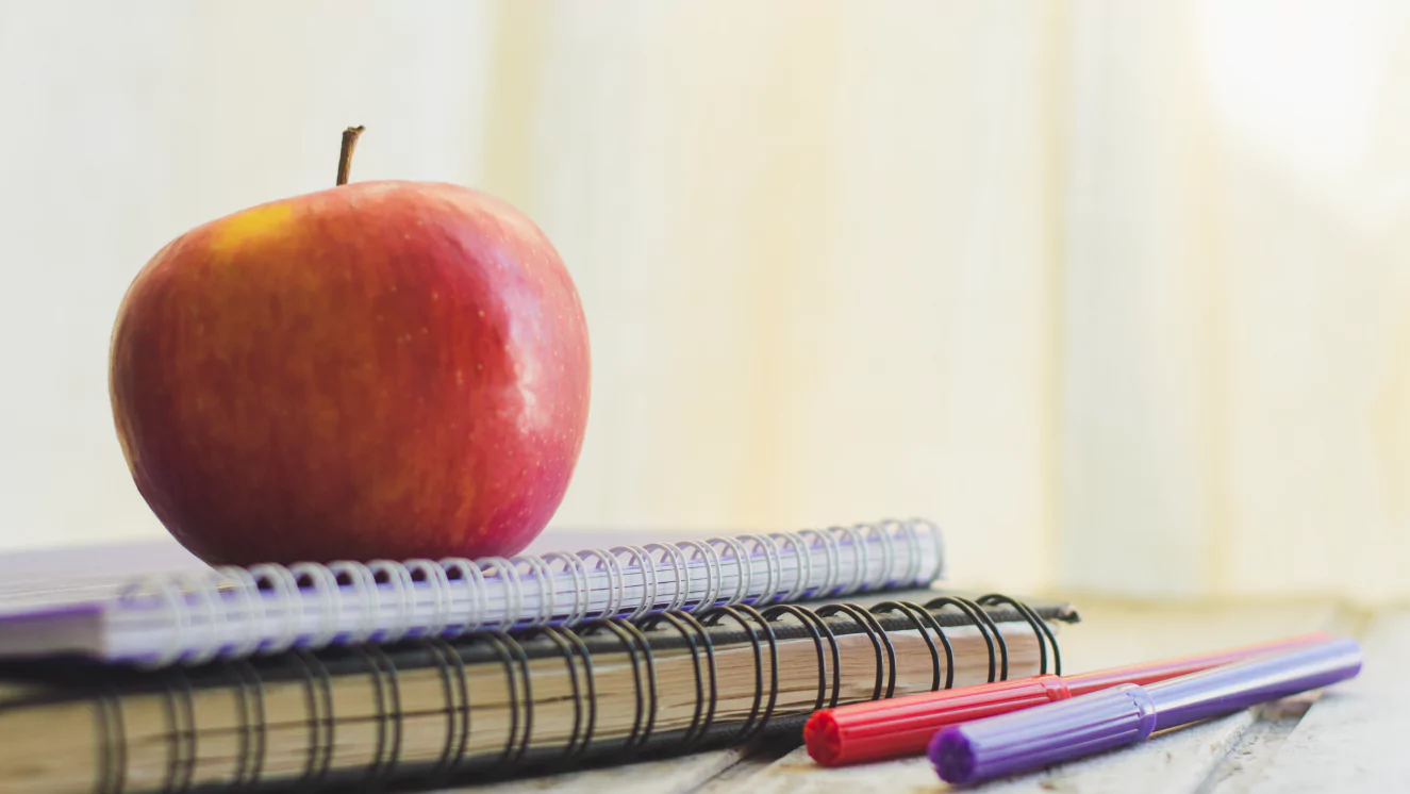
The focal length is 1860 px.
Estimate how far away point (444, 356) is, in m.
0.34
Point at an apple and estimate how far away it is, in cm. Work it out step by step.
Pixel: (354, 378)
Endpoints: (113, 395), (586, 357)
Size in the image = √((586 - 113)² + (395 - 357)²) = 475 px
Physical size ≈ 8.8 cm
Distance = focal length × physical size / size in the image = 1860 × 8.8 / 475 = 34.5 cm
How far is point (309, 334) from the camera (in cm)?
33.8
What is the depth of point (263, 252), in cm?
34.4
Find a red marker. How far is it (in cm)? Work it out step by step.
Pixel: (984, 699)
Endpoints: (807, 742), (1327, 637)
Size in the image = √((1327 - 807)² + (742 - 637)²) = 530 px
Physical size ≈ 8.9 cm
Distance = focal length × physical size / size in the image = 1860 × 8.9 / 530 = 31.2 cm
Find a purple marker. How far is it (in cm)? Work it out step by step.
Pixel: (1132, 711)
Endpoints: (933, 762), (1357, 656)
Size in the image = √((1357 - 933)² + (762 - 656)²) = 437 px
Physical size ≈ 7.5 cm
Distance = focal length × physical size / size in the image = 1860 × 7.5 / 437 = 31.9 cm
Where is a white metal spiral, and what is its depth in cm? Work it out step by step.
Pixel: (512, 586)
Endpoints: (122, 615), (941, 553)
Size in the image = √((941 - 122)² + (615 - 553)²) = 821 px
Physical size ≈ 13.7 cm
Distance = focal length × physical size / size in the image = 1860 × 13.7 / 821 = 31.0 cm
